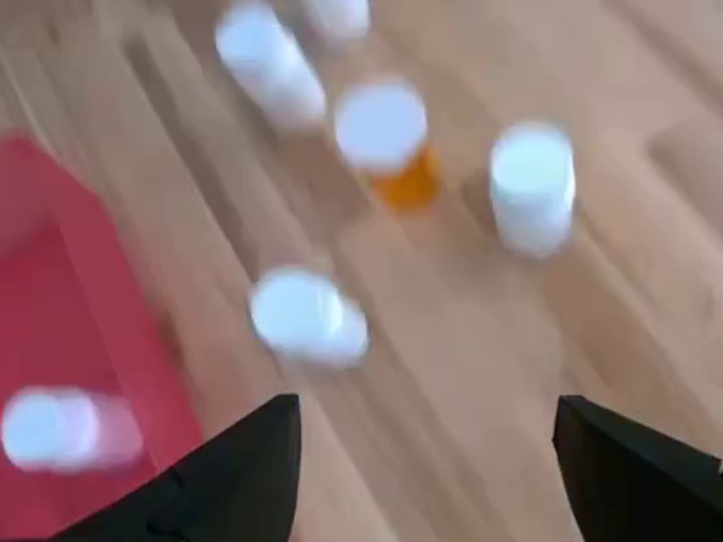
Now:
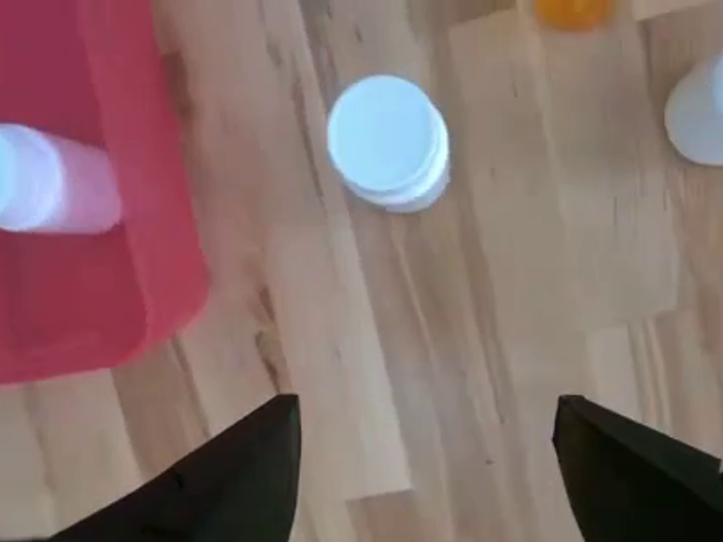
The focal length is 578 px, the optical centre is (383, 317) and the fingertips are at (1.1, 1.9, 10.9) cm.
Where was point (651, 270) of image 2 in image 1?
[536, 337]
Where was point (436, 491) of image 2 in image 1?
out of view
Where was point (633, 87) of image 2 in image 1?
[471, 230]
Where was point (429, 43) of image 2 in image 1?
[328, 251]
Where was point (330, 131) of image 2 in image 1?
[258, 319]
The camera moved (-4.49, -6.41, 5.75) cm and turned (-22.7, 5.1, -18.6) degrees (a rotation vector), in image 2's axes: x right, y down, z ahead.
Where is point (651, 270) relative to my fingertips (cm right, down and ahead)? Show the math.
In image 1: (536, 337)
Lens distortion: small
With the camera's turn undone = (536, 337) rotated by (22.7, -5.1, 18.6) degrees = (512, 147)
Disparity in x = 512 - 651 = -139 px
Pixels from centre = 512 - 383 = 129 px
Depth = (focal length × move right - pixels from centre × move ahead) / disparity = (578 × (-4.49) - 129 × 5.75) / (-139) = (-2595.22 - 741.75) / (-139) = -3336.97 / (-139) = 24.0 cm
Right of the camera = (x - centre x) × depth / focal length = (651 - 383) × 24.0 / 578 = 11.1 cm
Down from the camera = (y - centre y) × depth / focal length = (270 - 317) × 24.0 / 578 = -2.0 cm
Offset = (right, down, depth) - fingertips = (11.1, -2.0, 24.0) - (1.1, 1.9, 10.9) = (10.0, -3.9, 13.1) cm
Is that point where the fingertips would close? no
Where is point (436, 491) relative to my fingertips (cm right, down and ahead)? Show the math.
In image 1: out of view, so can't triangulate
Estimated depth ≈ 26.2 cm
Right of the camera = (x - centre x) × depth / focal length = (436 - 383) × 26.2 / 578 = 2.4 cm
Down from the camera = (y - centre y) × depth / focal length = (491 - 317) × 26.2 / 578 = 7.9 cm
Offset = (right, down, depth) - fingertips = (2.4, 7.9, 26.2) - (1.1, 1.9, 10.9) = (1.3, 6.0, 15.3) cm
Is that point where the fingertips would close? no
